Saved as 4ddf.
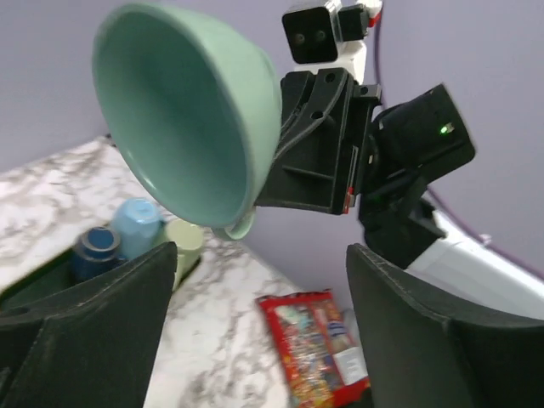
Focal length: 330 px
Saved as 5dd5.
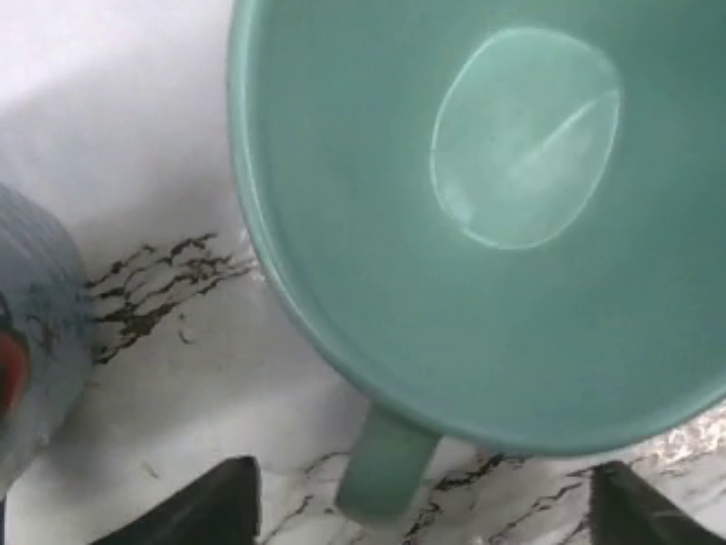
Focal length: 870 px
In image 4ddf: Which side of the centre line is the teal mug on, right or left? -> left
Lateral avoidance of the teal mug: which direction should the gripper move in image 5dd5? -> left
